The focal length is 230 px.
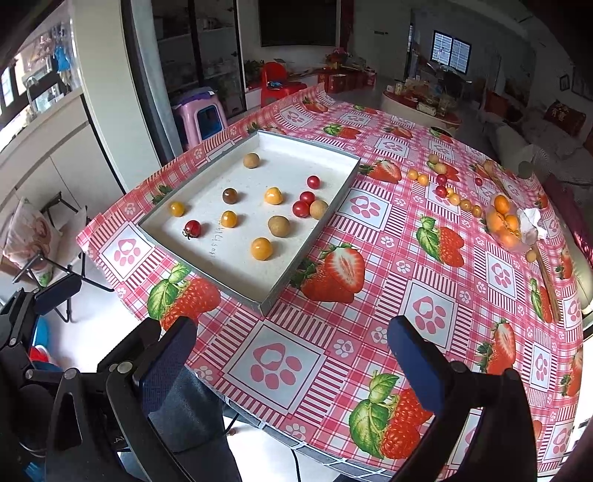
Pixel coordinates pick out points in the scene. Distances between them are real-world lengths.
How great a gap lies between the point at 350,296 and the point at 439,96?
2.163 metres

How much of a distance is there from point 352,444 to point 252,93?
240.7cm

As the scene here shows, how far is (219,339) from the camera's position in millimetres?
205

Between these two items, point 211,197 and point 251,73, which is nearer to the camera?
point 211,197

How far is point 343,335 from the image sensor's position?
0.208 metres

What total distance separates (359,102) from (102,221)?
3.044 meters

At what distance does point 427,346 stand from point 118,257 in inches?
13.93

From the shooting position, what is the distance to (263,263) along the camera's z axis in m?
0.254

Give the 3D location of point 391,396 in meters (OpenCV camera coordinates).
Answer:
(0.094, 0.134, 0.167)

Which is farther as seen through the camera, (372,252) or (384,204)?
(384,204)

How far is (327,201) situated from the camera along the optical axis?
318 millimetres

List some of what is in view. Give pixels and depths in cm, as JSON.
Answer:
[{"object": "glossy pink strawberry-print tablecloth", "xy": [374, 326], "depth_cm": 21.2}]

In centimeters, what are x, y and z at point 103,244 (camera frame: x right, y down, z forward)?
(-26.8, -1.2, 24.5)

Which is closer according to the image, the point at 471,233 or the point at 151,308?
the point at 151,308

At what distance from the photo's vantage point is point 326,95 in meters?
0.619

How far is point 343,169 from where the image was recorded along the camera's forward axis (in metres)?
0.364

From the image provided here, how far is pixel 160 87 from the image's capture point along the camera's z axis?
2.728 ft

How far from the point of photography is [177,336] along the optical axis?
0.085m
